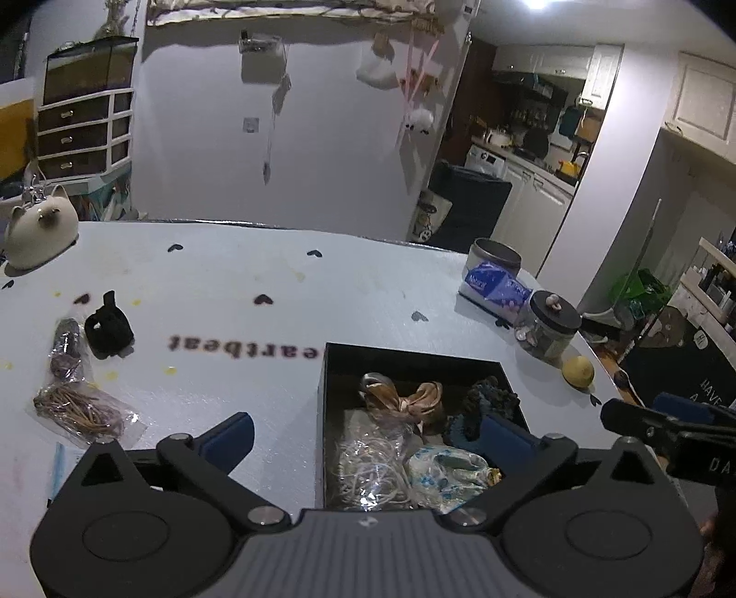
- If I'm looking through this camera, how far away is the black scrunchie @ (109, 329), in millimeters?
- 325 millimeters
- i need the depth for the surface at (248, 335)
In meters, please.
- 0.41 meters
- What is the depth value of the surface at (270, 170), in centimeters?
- 110 centimeters
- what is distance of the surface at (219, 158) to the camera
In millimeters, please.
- 1036 millimeters
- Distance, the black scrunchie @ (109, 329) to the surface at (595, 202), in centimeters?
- 206 centimeters
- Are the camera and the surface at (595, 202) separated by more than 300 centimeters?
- No
